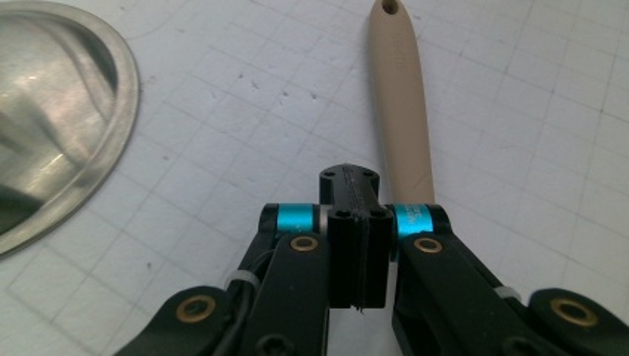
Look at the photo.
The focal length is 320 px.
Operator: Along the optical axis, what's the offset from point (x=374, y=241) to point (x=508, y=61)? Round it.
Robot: 0.10 meters
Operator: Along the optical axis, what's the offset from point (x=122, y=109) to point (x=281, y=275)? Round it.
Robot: -0.10 meters
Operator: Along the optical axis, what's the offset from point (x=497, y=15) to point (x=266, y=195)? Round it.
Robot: -0.04 meters
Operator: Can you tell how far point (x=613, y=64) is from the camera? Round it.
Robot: 0.17 meters
